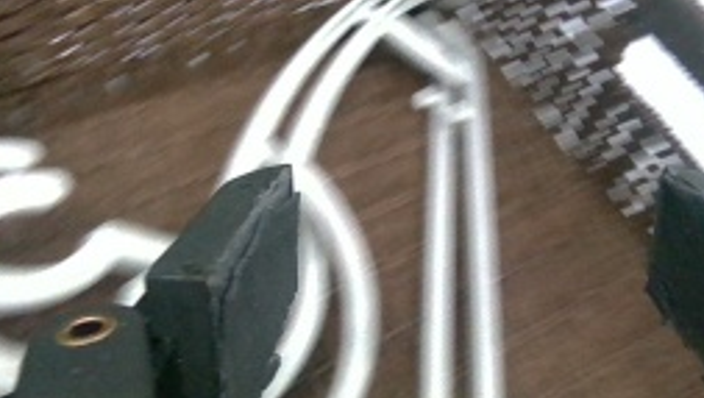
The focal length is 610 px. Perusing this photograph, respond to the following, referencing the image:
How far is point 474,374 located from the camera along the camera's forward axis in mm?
242

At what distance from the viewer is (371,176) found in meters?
0.285

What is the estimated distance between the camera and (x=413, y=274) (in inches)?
10.32

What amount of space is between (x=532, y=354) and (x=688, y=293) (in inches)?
6.64

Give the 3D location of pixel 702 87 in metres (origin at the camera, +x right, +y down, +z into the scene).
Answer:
(0.128, -0.041, 0.205)

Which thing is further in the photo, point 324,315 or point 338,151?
point 338,151

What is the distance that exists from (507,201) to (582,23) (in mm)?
88

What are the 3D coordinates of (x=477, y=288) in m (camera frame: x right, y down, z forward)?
(0.054, 0.038, 0.257)

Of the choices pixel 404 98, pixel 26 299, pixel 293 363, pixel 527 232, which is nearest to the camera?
pixel 26 299

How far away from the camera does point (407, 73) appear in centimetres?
31.5

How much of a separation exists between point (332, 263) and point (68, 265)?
9.7cm

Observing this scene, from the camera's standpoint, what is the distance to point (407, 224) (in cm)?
27.3

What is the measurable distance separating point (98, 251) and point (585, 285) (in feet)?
0.636

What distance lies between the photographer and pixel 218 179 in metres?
0.283

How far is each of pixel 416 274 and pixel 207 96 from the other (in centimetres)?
13.8

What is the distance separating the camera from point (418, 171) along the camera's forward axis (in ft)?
0.941

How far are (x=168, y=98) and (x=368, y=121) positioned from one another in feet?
0.324

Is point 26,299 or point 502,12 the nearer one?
point 26,299

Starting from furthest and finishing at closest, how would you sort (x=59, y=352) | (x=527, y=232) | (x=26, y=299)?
(x=527, y=232) → (x=26, y=299) → (x=59, y=352)

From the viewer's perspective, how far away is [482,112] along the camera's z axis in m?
0.306

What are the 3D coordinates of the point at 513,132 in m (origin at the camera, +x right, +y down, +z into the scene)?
(0.083, -0.034, 0.302)

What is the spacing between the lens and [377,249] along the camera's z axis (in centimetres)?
26.7

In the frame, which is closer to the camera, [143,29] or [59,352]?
[59,352]
